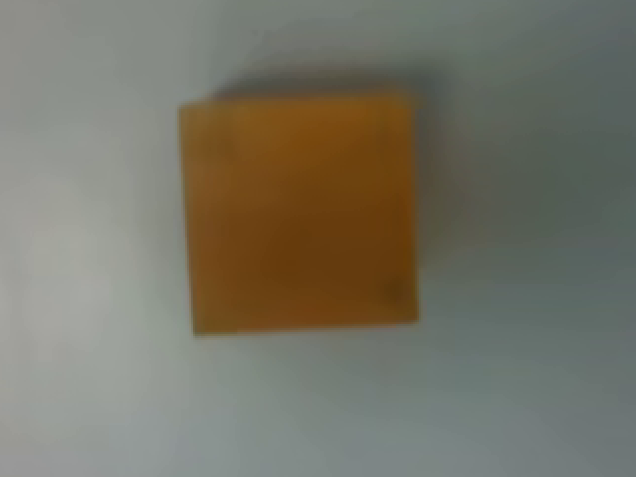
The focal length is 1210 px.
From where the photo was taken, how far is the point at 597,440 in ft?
0.793

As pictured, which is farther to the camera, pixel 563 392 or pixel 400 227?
pixel 563 392

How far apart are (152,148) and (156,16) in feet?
0.082

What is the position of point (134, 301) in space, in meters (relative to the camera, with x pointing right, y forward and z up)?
(-0.036, 0.238, -0.012)

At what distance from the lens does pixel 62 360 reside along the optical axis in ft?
0.786

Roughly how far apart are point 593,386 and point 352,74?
78 mm

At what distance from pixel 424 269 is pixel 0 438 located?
0.089 m

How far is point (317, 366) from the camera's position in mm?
240

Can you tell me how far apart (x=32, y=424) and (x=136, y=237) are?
4.2 centimetres

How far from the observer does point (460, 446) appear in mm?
242

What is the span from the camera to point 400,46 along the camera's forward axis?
0.233 meters

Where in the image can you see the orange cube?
(301, 211)

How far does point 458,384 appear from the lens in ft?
0.788

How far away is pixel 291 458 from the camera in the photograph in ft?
0.793

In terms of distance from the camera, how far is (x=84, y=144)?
23.5 centimetres

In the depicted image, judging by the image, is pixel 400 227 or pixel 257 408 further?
pixel 257 408

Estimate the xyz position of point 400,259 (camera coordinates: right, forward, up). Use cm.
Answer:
(1.4, 20.2, -0.3)
